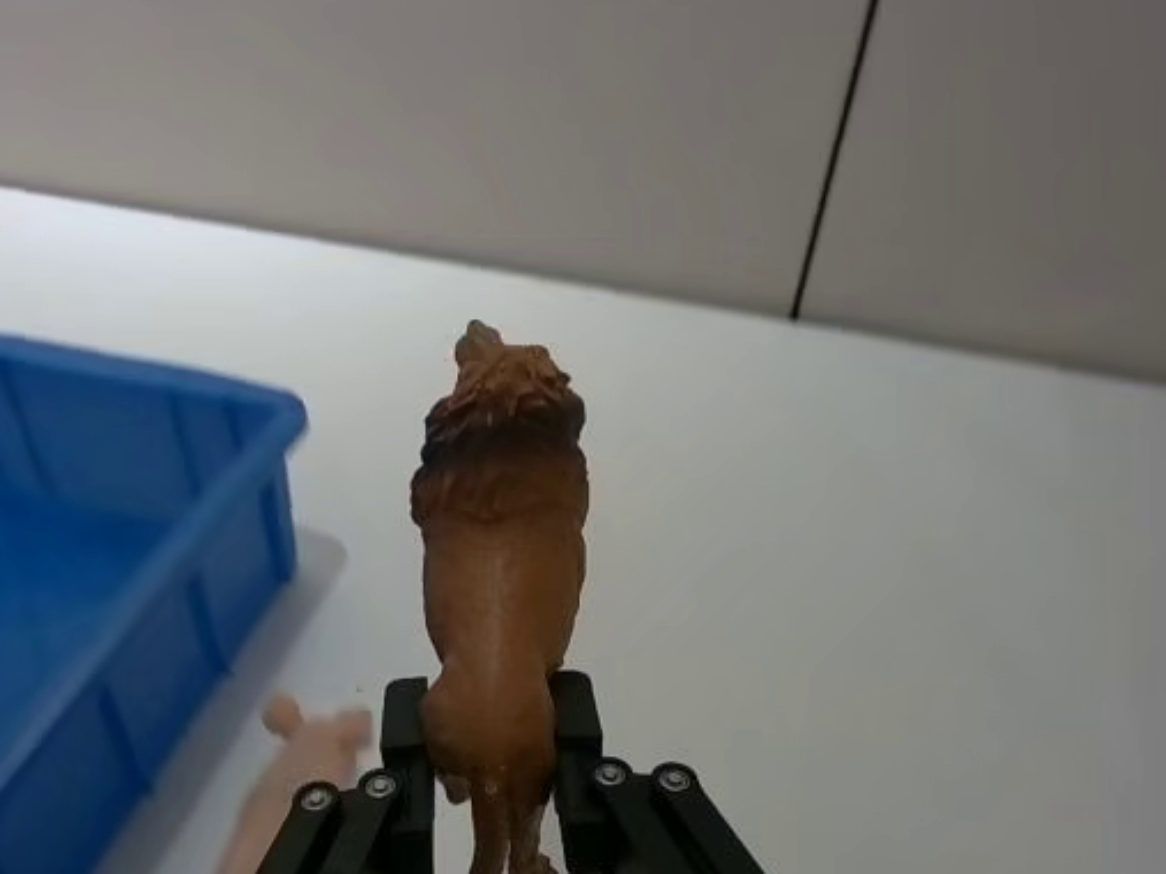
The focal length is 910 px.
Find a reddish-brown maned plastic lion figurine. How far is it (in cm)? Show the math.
Location: (500, 488)
Opposite edges: (426, 607), (578, 607)
Span in the image = 578 − 426 = 152 px
True span ≈ 2.8 cm
Depth = focal length × true span / span in the image = 910 × 2.8 / 152 = 16.8 cm
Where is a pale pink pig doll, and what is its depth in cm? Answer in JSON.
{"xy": [320, 748], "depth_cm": 23.5}
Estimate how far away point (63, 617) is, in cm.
32.7
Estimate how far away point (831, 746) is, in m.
0.289
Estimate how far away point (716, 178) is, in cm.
48.2
